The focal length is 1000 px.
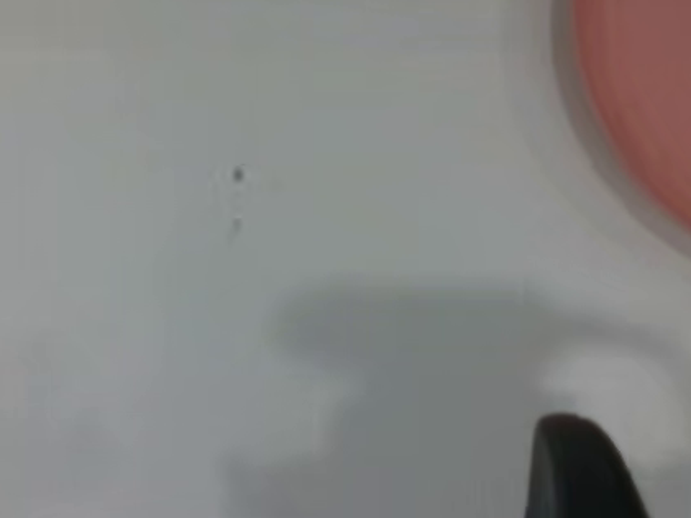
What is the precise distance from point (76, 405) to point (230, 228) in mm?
88

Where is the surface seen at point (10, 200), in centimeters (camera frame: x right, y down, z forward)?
(-12.9, -2.3, 38.7)

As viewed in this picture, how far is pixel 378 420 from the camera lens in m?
0.36

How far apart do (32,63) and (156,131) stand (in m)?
0.06

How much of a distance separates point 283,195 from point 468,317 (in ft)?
0.27

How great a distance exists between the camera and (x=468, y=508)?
35.6 cm

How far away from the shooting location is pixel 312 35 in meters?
0.38

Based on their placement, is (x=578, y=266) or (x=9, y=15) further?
(x=9, y=15)

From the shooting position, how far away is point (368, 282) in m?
0.37

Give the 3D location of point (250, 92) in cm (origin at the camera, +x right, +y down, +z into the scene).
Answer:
(-3.6, -6.3, 38.0)

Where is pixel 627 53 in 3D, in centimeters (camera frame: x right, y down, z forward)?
(10.1, -7.4, 36.4)

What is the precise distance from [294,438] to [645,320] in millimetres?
131

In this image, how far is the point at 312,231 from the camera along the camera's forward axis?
0.37 metres

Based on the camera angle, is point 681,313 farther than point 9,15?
No

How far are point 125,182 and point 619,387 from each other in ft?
0.64

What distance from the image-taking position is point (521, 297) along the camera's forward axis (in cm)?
36.1

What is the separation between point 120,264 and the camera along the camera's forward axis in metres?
0.38

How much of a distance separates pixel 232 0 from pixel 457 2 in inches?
3.36

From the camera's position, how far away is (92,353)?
377mm

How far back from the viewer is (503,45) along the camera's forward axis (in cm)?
37.0
